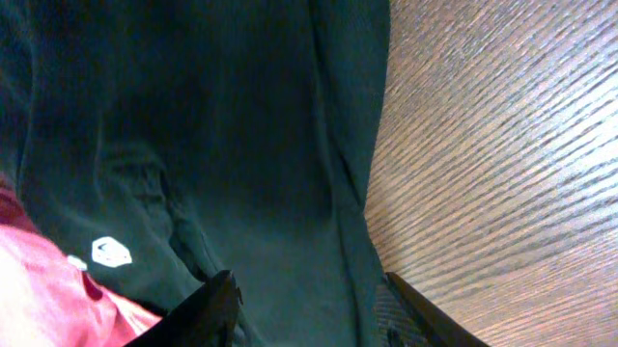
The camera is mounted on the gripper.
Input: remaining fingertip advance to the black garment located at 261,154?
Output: 5.0 centimeters
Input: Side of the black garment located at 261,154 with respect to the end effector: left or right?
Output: left
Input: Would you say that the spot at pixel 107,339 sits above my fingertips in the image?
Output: no
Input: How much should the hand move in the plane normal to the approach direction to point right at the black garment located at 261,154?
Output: 1.9 centimeters to the left; 2.3 centimeters up
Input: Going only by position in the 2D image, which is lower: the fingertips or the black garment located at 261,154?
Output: the fingertips
